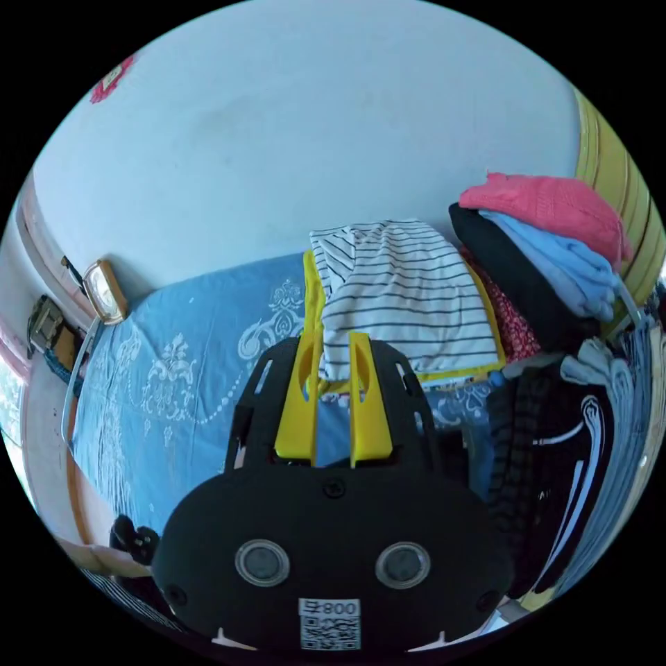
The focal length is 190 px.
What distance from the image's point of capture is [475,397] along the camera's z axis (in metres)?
0.32

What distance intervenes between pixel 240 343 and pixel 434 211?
71.3cm

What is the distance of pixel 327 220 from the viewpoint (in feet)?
1.82

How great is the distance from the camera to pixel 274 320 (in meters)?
0.51

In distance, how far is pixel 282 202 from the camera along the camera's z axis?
0.50 meters

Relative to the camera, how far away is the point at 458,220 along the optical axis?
383 millimetres

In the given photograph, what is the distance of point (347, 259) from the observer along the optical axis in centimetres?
35.0

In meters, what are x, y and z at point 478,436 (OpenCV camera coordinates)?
(0.280, 0.187, 0.284)

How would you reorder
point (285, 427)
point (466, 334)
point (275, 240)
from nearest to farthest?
point (285, 427) < point (466, 334) < point (275, 240)

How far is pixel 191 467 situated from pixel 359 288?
539 mm

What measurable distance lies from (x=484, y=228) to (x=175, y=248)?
40.30 inches

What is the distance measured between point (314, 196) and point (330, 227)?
0.379ft

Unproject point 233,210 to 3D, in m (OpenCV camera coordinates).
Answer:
(-0.324, -0.420, 0.506)

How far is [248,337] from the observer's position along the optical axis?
49.4 cm

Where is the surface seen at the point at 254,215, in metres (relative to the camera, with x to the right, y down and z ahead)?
(-0.255, -0.402, 0.529)

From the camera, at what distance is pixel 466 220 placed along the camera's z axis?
354 millimetres

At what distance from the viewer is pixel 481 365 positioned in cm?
26.4

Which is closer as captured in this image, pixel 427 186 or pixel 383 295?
pixel 383 295

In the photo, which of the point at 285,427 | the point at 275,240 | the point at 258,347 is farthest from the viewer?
the point at 275,240

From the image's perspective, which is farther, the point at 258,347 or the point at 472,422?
the point at 258,347

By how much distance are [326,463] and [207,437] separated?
0.29 metres

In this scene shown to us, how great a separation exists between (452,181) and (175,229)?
96.6 centimetres

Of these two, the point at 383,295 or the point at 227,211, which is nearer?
the point at 383,295
